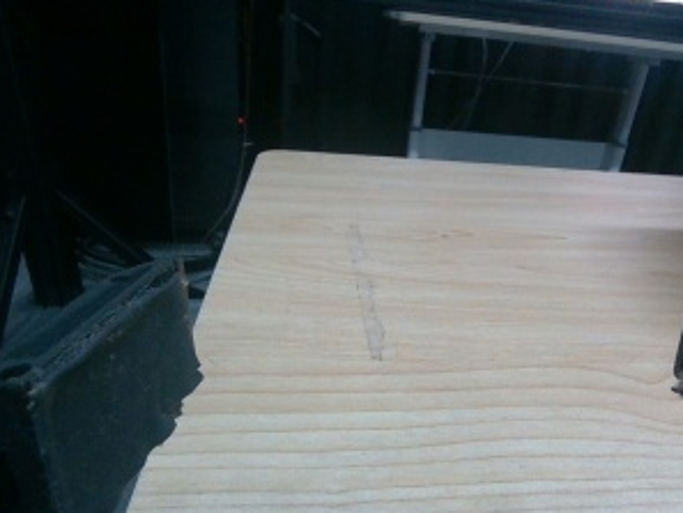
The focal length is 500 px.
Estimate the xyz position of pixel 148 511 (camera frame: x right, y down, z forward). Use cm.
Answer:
(-6.1, 8.1, 16.3)

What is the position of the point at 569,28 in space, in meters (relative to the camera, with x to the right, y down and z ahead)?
(0.427, -0.427, 0.897)

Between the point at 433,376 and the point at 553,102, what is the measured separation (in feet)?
4.694

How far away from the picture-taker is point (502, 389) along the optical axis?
0.222m

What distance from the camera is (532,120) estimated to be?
1446mm

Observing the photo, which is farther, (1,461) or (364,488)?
(364,488)

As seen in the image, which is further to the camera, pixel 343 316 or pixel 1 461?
pixel 343 316

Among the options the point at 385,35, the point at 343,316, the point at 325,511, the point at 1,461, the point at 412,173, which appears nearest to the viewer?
the point at 1,461

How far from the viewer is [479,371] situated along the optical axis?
0.233 m

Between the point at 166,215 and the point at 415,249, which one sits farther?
the point at 166,215

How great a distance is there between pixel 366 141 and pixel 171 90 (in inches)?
20.49

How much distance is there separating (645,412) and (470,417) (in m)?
0.082

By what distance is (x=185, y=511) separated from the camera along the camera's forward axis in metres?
0.164

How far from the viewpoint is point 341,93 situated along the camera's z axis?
4.415 feet

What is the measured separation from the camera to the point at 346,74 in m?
1.325

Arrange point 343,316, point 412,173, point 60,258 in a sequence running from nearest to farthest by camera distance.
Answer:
1. point 343,316
2. point 412,173
3. point 60,258

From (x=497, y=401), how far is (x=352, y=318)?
3.43 inches

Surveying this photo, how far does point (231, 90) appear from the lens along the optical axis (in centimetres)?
118.1

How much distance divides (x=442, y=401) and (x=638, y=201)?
0.363m

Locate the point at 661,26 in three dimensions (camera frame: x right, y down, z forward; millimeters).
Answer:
(616, -445, 905)

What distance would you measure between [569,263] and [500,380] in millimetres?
147

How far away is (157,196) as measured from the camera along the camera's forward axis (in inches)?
50.40

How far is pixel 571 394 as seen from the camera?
220mm
